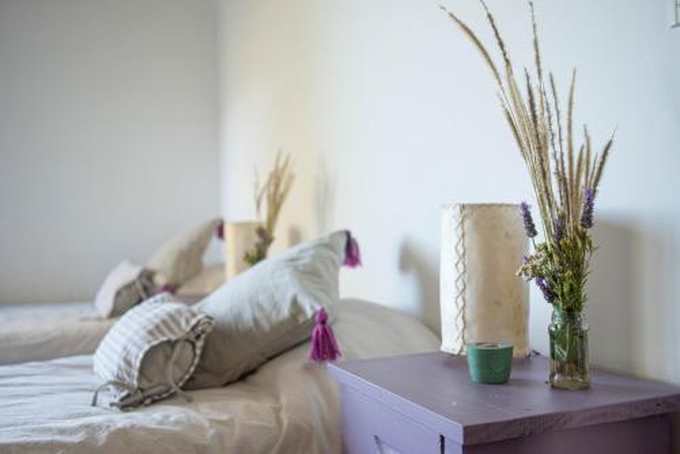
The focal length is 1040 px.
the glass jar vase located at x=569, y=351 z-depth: 1.62 m.
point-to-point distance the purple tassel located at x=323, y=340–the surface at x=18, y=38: 2.57 m.
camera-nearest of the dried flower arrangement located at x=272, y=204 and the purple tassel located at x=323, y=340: The purple tassel.
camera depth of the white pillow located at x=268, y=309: 2.09 m.
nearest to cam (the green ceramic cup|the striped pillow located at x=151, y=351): The green ceramic cup.
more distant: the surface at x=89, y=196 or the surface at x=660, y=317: The surface at x=89, y=196.
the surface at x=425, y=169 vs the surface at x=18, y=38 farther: The surface at x=18, y=38.
